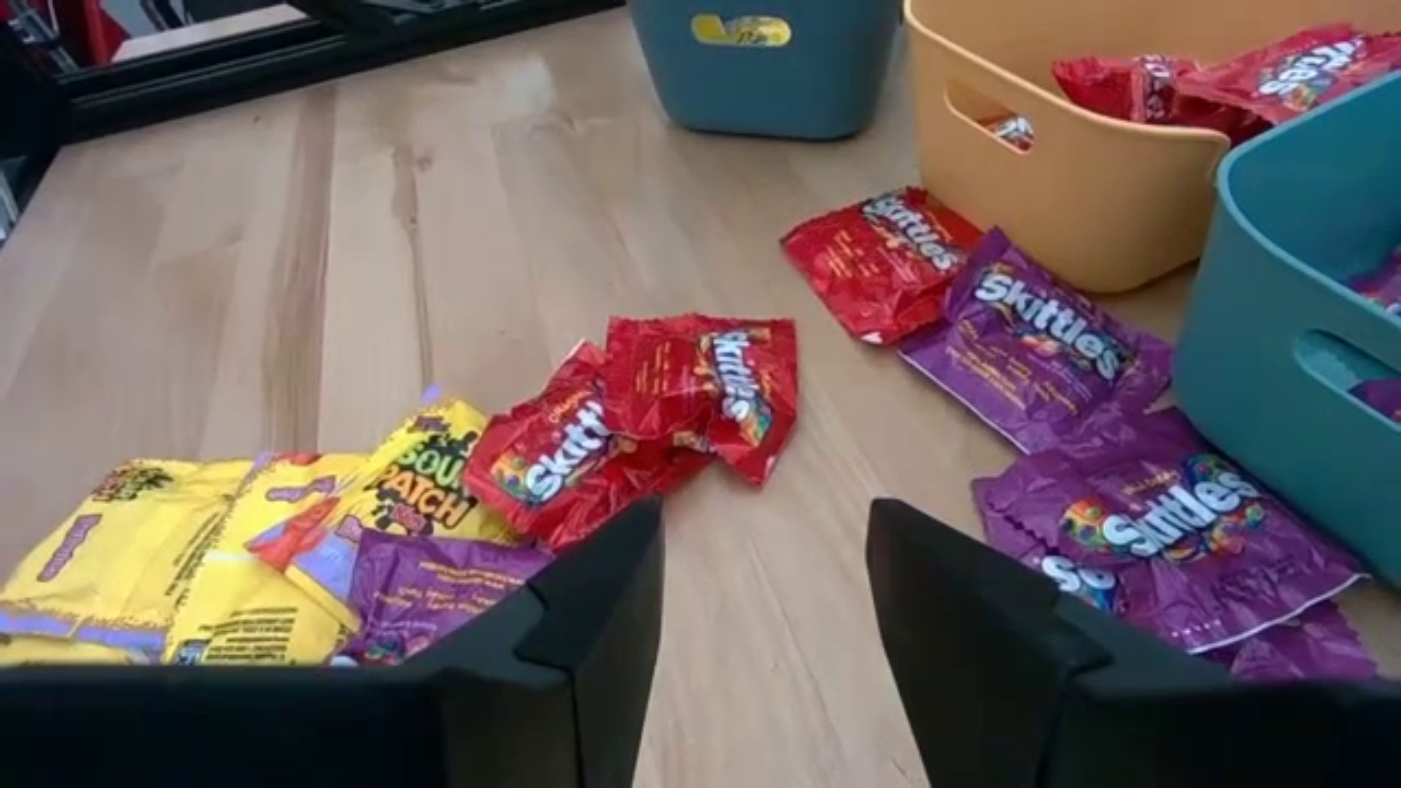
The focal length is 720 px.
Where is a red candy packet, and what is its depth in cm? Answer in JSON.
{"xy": [878, 252], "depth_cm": 29.0}
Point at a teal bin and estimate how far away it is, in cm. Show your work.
Pixel: (767, 66)
Edges: (651, 70), (885, 70)
Size in the image = 885 - 651 = 234 px
Physical size ≈ 11.6 cm
Depth = focal length · physical size / size in the image = 720 · 11.6 / 234 = 35.7 cm
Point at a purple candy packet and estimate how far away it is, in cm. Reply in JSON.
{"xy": [1141, 506], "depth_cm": 20.0}
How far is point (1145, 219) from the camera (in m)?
0.240
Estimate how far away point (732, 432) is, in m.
0.237
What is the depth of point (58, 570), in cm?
22.1
